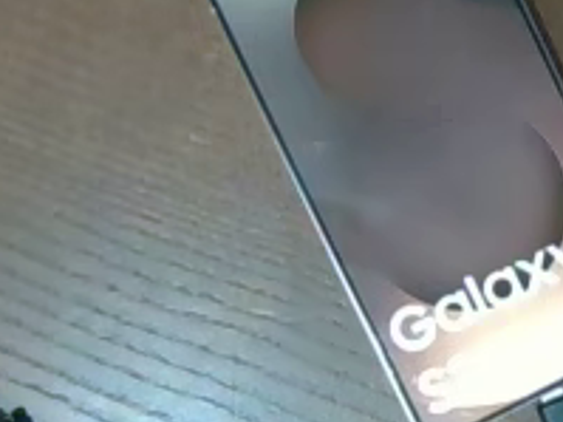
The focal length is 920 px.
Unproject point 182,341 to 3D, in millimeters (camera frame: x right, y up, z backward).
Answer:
(-26, -36, -267)

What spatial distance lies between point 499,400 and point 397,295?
0.134 ft

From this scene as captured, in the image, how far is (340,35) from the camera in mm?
251

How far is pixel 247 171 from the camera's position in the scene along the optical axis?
263mm

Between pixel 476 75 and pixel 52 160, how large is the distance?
0.388ft

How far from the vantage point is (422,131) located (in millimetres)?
250

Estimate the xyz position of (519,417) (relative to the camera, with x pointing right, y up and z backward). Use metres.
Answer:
(0.069, -0.060, -0.260)

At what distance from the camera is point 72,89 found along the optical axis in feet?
0.874

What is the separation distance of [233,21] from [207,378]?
0.099 meters

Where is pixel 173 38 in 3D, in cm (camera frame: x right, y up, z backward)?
(-2.8, 4.8, -26.3)

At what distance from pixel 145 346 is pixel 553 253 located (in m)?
0.115

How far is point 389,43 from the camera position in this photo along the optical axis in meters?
0.249

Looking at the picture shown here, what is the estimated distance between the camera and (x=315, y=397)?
0.870ft

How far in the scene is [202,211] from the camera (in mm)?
265

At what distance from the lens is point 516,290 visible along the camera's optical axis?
249 mm

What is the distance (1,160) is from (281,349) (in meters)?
0.092

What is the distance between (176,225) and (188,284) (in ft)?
0.055

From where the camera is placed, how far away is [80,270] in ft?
0.882
